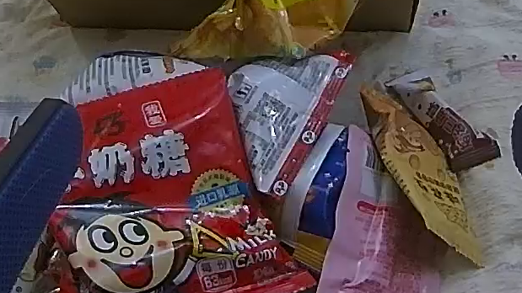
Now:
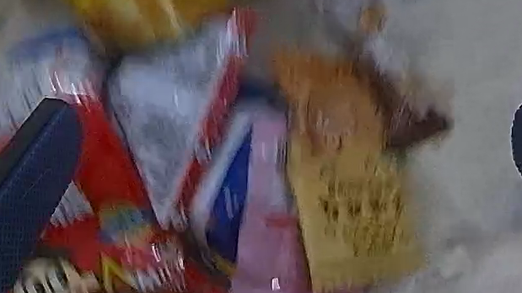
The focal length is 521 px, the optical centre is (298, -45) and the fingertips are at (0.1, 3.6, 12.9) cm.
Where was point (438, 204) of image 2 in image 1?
[496, 209]
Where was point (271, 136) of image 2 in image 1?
[361, 141]
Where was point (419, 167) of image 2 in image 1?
[476, 183]
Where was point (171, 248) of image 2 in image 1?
[261, 224]
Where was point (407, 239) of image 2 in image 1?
[474, 234]
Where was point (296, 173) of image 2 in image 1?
[392, 157]
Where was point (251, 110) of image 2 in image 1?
[341, 124]
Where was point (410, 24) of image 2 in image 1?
[456, 94]
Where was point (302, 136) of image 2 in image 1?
[393, 136]
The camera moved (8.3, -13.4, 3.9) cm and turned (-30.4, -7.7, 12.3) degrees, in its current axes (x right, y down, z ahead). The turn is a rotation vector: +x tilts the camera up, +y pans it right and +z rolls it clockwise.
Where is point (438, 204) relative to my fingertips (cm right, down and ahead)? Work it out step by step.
In image 1: (496, 209)
Lens distortion: significant, but it mostly cancels in the depth
Without the rotation = (496, 209) rotated by (30.4, 7.7, -12.3) degrees = (581, -131)
Shift in y = -131 - 204 = -335 px
Pixels from centre = -131 - (-45) = -86 px
Depth = (focal length × move down - pixels from centre × move ahead) / shift = (521 × (-13.4) - (-86) × 3.9) / (-335) = (-6981.4 - (-335.4)) / (-335) = -6646 / (-335) = 19.8 cm
Right of the camera ≈ 5.9 cm
Down from the camera ≈ 10.6 cm
From the fingertips = (right, down, depth) - fingertips = (5.9, 10.6, 19.8) - (0.1, 3.6, 12.9) = (5.8, 7.0, 6.9) cm
Would closing now pinch that exact spot? no
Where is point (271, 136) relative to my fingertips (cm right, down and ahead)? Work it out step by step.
In image 1: (361, 141)
Lens distortion: small
Without the rotation = (361, 141) rotated by (30.4, 7.7, -12.3) degrees = (440, -167)
Shift in y = -167 - 136 = -303 px
Pixels from centre = -167 - (-45) = -122 px
Depth = (focal length × move down - pixels from centre × move ahead) / shift = (521 × (-13.4) - (-122) × 3.9) / (-303) = (-6981.4 - (-475.8)) / (-303) = -6505.6 / (-303) = 21.5 cm
Right of the camera ≈ -1.2 cm
Down from the camera ≈ 7.8 cm
From the fingertips = (right, down, depth) - fingertips = (-1.2, 7.8, 21.5) - (0.1, 3.6, 12.9) = (-1.3, 4.2, 8.6) cm
Would closing now pinch that exact spot? no
